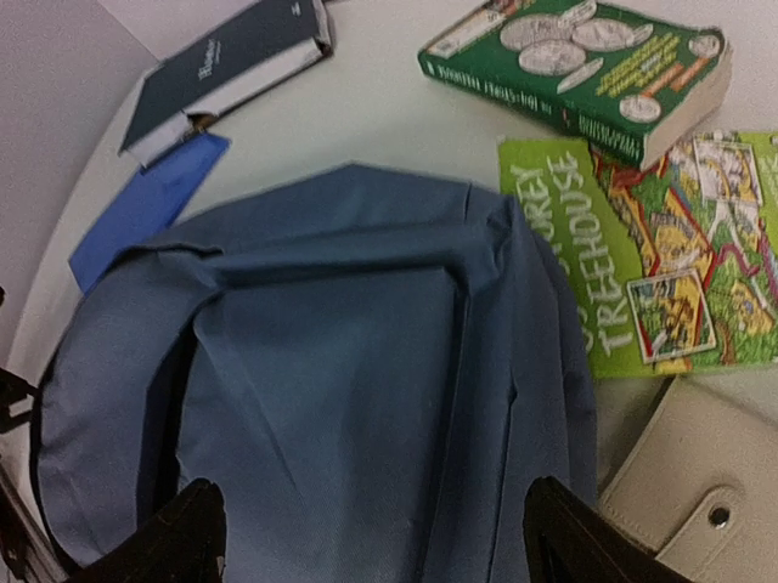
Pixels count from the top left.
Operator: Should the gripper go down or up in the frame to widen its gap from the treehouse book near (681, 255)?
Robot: Down.
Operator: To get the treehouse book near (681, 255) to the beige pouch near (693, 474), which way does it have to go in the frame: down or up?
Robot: Down.
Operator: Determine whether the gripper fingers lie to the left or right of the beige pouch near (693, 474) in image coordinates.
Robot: Left.
